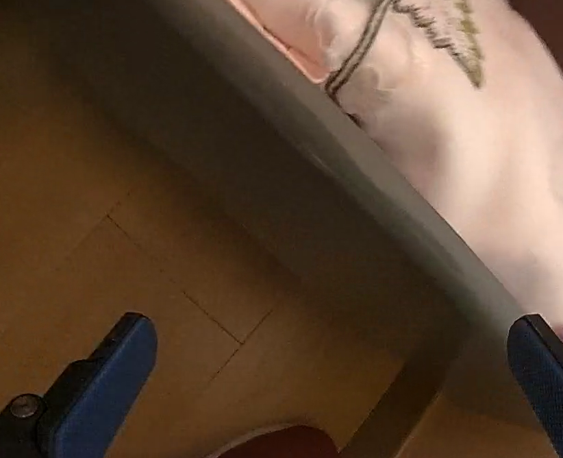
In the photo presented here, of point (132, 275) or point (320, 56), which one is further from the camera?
point (132, 275)

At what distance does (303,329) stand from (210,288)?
0.10m

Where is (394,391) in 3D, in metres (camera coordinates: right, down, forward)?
(0.113, 0.173, 0.405)

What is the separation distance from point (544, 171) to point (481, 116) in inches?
1.42

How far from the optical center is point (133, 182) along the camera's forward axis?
1.143ft

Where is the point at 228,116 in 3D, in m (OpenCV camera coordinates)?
(-0.018, -0.038, 0.137)

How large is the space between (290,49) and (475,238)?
84 mm

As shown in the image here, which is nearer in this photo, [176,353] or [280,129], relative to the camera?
[280,129]

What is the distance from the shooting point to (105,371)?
3.28 inches

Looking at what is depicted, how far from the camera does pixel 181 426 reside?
0.34 m

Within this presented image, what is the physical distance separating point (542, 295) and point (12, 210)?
14.93 inches

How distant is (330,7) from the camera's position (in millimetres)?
107

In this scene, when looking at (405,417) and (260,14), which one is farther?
(405,417)

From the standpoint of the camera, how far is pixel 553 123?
0.14m

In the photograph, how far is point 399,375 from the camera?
16.45 inches

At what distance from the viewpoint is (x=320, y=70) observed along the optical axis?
113 mm

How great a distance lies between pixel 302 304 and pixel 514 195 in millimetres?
285

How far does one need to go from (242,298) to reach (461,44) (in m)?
0.30

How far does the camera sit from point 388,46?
0.366ft

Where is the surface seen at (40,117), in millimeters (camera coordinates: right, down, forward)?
(-220, -92, 322)

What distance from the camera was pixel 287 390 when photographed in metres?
0.38
